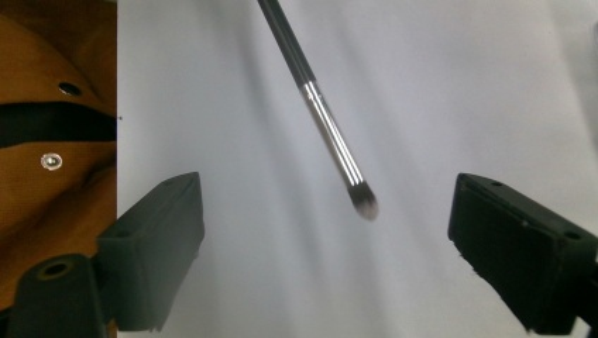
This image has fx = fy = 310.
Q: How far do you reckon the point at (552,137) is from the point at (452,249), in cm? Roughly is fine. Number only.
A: 9
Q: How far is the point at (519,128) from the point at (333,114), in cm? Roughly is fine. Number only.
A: 11
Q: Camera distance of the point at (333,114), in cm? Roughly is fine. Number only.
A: 18
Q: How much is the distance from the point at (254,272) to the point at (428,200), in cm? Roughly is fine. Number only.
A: 11
